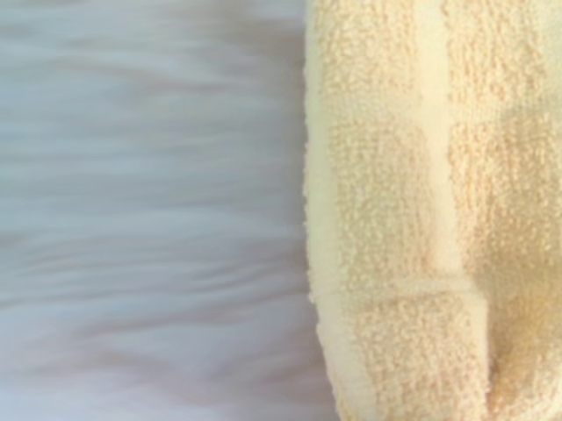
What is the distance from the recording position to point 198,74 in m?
0.184

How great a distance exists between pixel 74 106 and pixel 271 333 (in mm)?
100

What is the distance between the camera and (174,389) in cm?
16.5

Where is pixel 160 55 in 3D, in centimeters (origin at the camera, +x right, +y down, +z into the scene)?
(-4.4, -5.5, 18.3)

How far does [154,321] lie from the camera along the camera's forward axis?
16.8 centimetres

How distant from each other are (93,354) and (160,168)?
0.205ft

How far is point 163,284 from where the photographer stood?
0.170 metres

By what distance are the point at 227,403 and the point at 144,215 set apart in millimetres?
66

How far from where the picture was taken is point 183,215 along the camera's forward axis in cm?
17.5

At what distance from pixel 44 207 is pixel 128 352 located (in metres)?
0.053

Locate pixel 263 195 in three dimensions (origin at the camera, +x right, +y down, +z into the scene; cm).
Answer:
(-0.8, -0.6, 17.9)

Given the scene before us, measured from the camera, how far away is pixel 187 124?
7.12 inches

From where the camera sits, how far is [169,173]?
0.580 feet

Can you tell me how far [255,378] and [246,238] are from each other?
0.148ft

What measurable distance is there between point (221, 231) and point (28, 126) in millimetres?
71

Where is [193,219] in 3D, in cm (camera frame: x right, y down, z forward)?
(-3.1, 0.2, 17.5)

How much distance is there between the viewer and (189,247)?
173 millimetres

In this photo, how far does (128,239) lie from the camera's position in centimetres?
17.1
